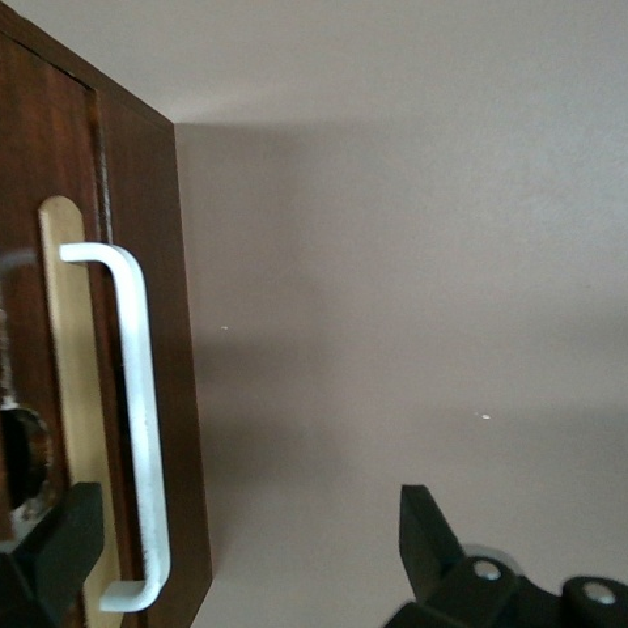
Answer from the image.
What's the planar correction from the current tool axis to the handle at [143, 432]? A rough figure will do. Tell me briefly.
You'd go 49 mm to the left and 10 mm up.
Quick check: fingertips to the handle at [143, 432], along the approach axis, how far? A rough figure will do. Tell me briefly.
Approximately 50 mm.
